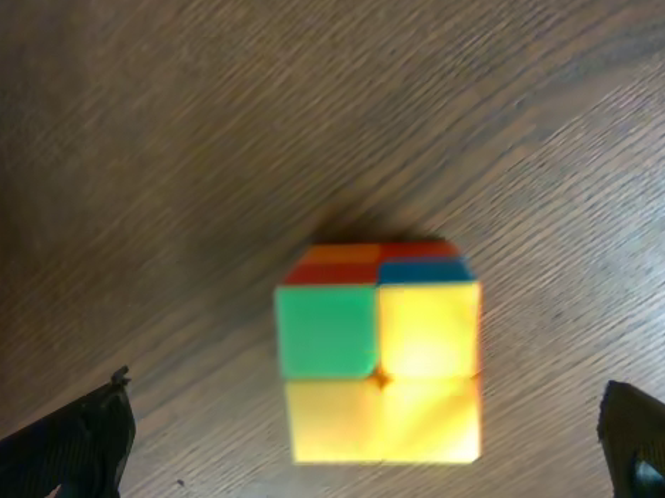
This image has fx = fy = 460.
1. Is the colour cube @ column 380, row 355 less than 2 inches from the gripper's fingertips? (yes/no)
yes
